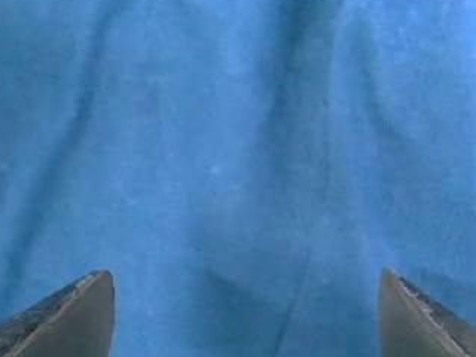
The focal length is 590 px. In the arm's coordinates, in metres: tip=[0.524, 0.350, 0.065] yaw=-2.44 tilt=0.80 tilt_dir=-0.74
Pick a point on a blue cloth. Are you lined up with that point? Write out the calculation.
Blue cloth: at (207, 81)
Going straight down, the gripper lands at: (261, 263)
Gap right in the picture ≈ -0.016 m
Gap up in the picture ≈ 0.055 m
Picture right, in the arm's axes = (cos(yaw), sin(yaw)) = (cos(-2.44), sin(-2.44)) = (-0.764, -0.645)
Picture up, in the arm's axes = (-sin(yaw), cos(yaw)) = (0.645, -0.764)
Move = gap right × picture right + gap up × picture up = -0.016 × (-0.764, -0.645) + 0.055 × (0.645, -0.764) = (0.048, -0.032) m
Goal = tip + move = (0.524, 0.350) + (0.048, -0.032) = (0.572, 0.318) m
Length of the move = √(0.048² + (-0.032)²) = 0.058 m
Lined up (within 0.02 m)? 0.058 ≥ 0.02, so no
